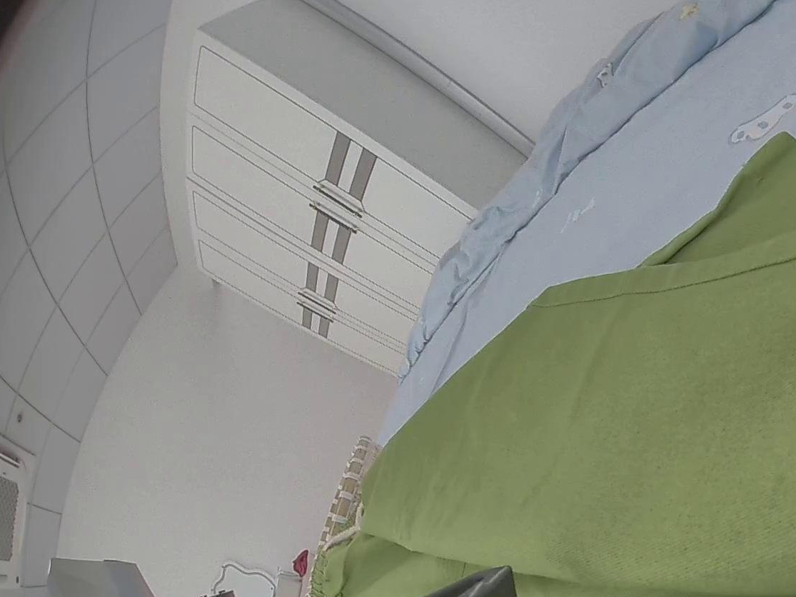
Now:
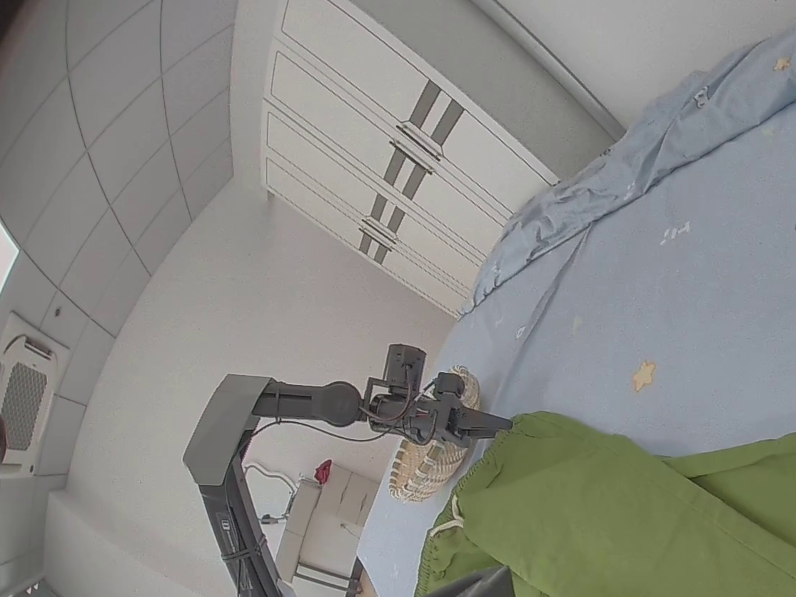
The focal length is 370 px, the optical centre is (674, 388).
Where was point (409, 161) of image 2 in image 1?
[332, 223]
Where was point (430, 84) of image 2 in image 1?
[340, 136]
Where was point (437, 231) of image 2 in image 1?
[372, 293]
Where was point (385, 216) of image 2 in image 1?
[320, 285]
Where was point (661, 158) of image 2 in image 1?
[566, 149]
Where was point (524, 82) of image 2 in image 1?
[439, 122]
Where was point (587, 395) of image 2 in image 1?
hidden
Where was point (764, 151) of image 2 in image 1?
[679, 96]
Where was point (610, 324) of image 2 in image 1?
hidden
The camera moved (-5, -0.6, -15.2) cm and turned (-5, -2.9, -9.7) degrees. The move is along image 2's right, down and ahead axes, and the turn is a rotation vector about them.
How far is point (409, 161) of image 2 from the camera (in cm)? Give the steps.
In image 1: (332, 223)
Lens distortion: too large to triangulate
Depth by eye ~ 125.5 cm
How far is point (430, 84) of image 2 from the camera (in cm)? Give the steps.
In image 1: (340, 136)
Lens distortion: too large to triangulate
Depth by eye ~ 94.8 cm
